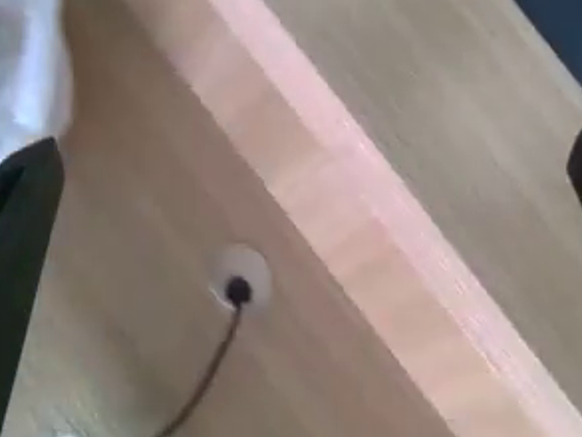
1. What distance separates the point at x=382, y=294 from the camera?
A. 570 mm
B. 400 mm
A
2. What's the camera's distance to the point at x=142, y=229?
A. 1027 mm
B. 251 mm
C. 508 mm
C
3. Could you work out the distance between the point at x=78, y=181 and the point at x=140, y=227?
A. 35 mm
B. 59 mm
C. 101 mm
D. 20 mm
B
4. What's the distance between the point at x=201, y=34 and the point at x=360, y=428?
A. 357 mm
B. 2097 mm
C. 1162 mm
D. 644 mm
A
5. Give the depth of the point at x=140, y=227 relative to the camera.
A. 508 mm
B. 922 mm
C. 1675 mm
A
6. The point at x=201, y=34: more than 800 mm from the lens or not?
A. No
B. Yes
A
